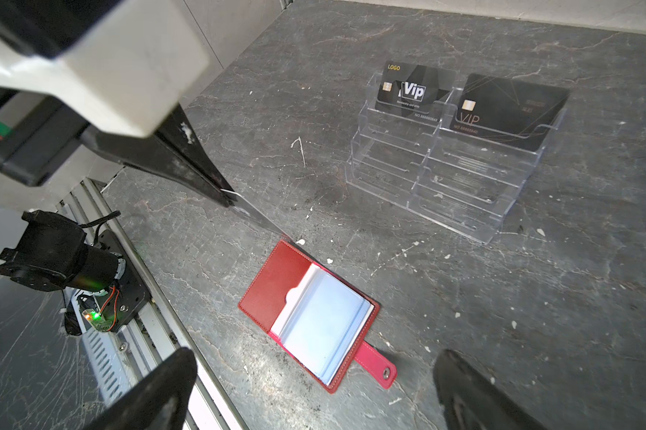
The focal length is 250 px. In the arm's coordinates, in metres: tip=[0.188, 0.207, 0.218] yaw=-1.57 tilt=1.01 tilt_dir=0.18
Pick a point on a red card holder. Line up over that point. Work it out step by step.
Red card holder: pixel (283, 270)
Going straight down, the gripper lands at: (363, 364)
Offset right in the picture ≈ -0.097 m
Offset up in the picture ≈ 0.105 m
Picture right, in the arm's axes = (cos(yaw), sin(yaw)) = (cos(-1.57), sin(-1.57)) = (0.001, -1.000)
Picture up, in the arm's axes = (-sin(yaw), cos(yaw)) = (1.000, 0.001)
Move = offset right · picture right + offset up · picture up = -0.097 · (0.001, -1.000) + 0.105 · (1.000, 0.001) = (0.105, 0.097) m
Goal = tip + move = (0.188, 0.207) + (0.105, 0.097) = (0.293, 0.304) m
Length of the move = √(0.105² + 0.097²) = 0.143 m
Lined up before the move (within 0.02 m)? 0.143 ≥ 0.02, so no
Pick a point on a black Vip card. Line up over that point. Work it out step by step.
Black Vip card: pixel (500, 104)
Going straight down, the gripper lands at: (363, 364)
Offset right in the picture ≈ 0.170 m
Offset up in the picture ≈ 0.217 m
Picture right, in the arm's axes = (cos(yaw), sin(yaw)) = (cos(-1.57), sin(-1.57)) = (0.001, -1.000)
Picture up, in the arm's axes = (-sin(yaw), cos(yaw)) = (1.000, 0.001)
Move = offset right · picture right + offset up · picture up = 0.170 · (0.001, -1.000) + 0.217 · (1.000, 0.001) = (0.217, -0.170) m
Goal = tip + move = (0.188, 0.207) + (0.217, -0.170) = (0.405, 0.037) m
Length of the move = √(0.217² + (-0.170)²) = 0.276 m
Lined up before the move (within 0.02 m)? 0.276 ≥ 0.02, so no
